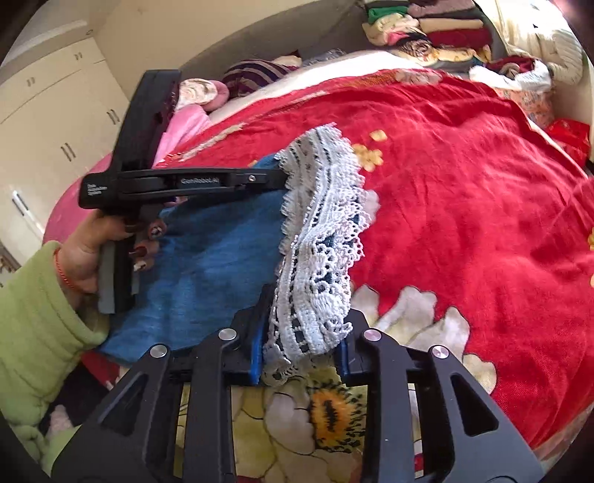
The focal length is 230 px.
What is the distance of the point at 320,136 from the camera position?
163mm

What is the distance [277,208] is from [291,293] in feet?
0.308

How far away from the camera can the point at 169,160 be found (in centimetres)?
60.1

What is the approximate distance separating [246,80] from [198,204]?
1.470 metres

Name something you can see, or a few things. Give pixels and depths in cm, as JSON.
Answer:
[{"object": "red bedspread", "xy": [463, 193], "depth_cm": 12.8}]

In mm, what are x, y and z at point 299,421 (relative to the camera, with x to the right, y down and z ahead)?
(1, 87, 85)

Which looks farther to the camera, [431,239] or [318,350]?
[431,239]

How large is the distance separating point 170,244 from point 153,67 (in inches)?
111.73

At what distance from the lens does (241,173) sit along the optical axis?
0.168 meters

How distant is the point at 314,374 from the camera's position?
10.3 cm

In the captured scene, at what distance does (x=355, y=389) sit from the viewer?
0.092m

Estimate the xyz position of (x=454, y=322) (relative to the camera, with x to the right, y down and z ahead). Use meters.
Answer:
(0.076, 0.040, 0.086)

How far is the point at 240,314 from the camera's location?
0.093 m

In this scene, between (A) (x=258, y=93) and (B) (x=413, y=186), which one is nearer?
(B) (x=413, y=186)

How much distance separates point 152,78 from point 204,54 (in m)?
2.209

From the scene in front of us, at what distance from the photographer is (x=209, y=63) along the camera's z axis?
1534 mm

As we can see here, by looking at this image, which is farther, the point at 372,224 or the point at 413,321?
the point at 372,224

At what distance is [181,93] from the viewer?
104.5 cm
